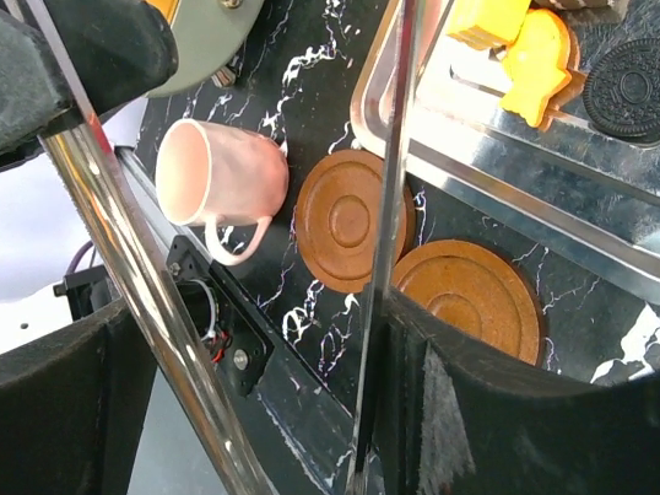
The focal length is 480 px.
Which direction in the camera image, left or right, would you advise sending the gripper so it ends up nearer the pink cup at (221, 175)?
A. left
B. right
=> A. left
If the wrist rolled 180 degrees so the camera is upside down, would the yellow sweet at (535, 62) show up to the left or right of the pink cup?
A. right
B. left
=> B. left
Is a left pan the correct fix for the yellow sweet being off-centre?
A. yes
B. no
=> B. no
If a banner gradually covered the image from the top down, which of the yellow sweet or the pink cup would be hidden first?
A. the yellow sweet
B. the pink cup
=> A. the yellow sweet
